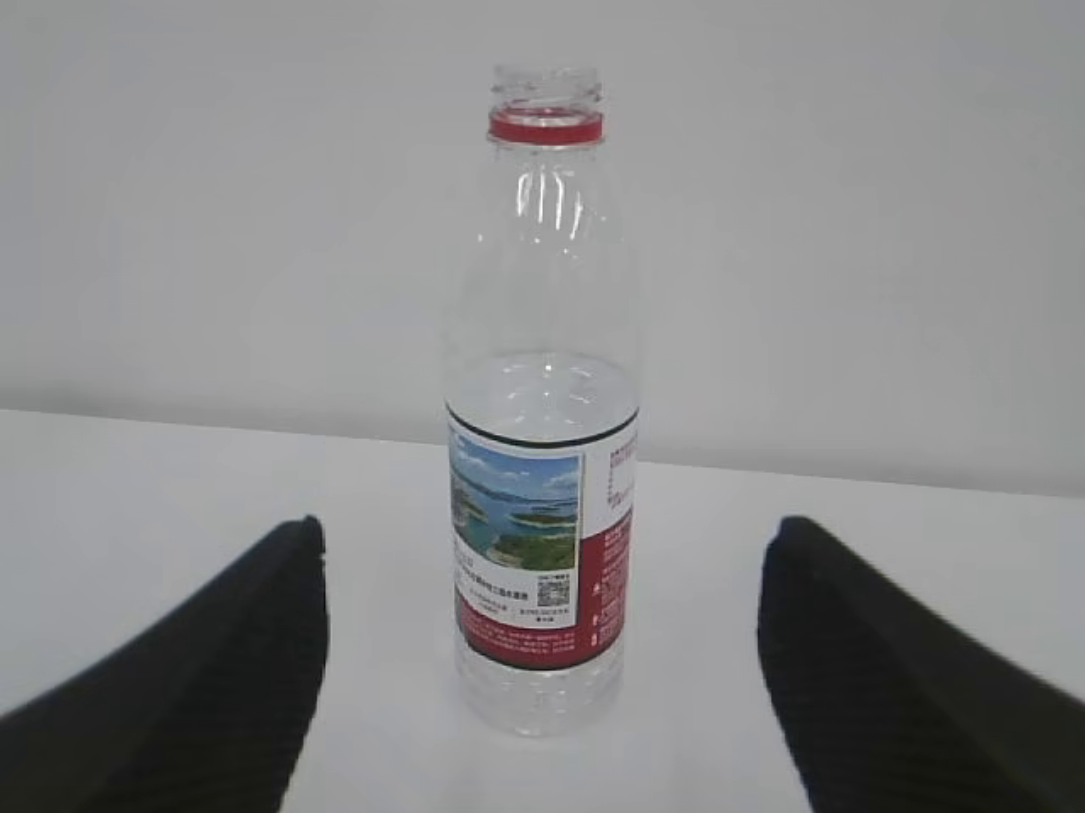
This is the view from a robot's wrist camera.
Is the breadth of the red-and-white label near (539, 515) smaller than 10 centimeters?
Yes.
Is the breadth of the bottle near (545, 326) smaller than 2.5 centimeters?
No.
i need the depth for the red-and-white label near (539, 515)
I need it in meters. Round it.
About 0.25 meters.
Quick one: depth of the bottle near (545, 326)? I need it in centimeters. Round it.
About 24 centimeters.
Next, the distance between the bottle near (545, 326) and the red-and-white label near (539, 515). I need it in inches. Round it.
About 2 inches.
